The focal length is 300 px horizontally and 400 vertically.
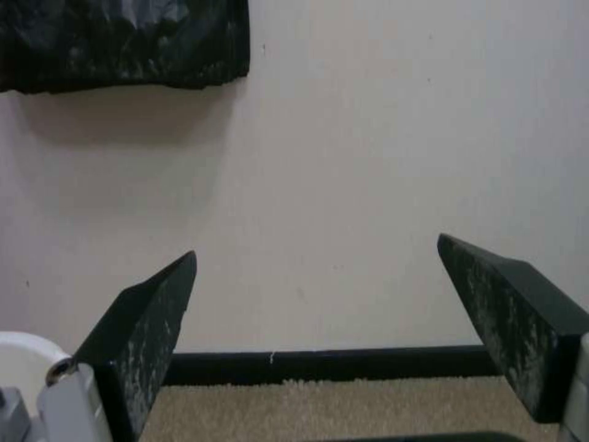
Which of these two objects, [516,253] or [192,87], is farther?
[516,253]

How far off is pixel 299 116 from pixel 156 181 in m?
0.246

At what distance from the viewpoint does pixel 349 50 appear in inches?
17.39

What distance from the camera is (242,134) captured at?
0.473m

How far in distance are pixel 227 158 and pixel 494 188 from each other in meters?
0.478

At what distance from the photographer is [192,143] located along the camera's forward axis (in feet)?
1.545

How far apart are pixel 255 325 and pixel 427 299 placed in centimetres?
35.8

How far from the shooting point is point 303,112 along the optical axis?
468mm

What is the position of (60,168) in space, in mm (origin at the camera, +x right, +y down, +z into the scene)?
(-371, -64, 465)

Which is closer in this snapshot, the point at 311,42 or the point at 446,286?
the point at 311,42

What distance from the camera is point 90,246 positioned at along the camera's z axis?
51.7 centimetres

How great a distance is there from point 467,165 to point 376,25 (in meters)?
0.247

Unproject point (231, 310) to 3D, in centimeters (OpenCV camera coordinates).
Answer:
(-12.6, 13.1, 59.0)

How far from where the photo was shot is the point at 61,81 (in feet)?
1.165

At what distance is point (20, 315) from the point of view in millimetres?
554

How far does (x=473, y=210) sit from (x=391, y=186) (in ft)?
0.555

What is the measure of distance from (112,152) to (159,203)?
9.0 cm

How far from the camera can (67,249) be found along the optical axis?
51.4 centimetres

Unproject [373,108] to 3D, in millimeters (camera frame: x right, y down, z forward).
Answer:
(124, -136, 474)

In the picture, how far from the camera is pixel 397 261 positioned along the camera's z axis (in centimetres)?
58.0
